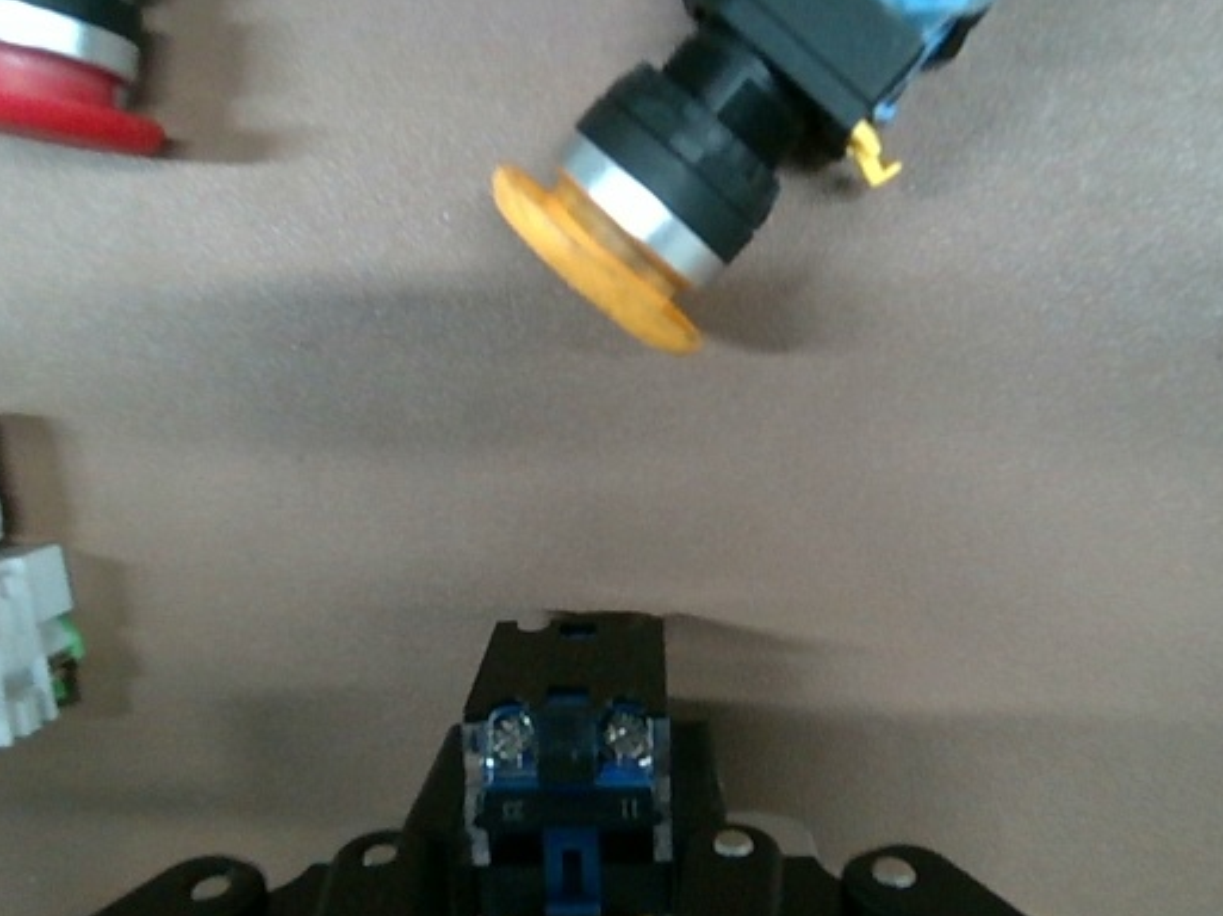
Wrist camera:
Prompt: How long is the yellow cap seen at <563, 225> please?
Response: 3.7 centimetres

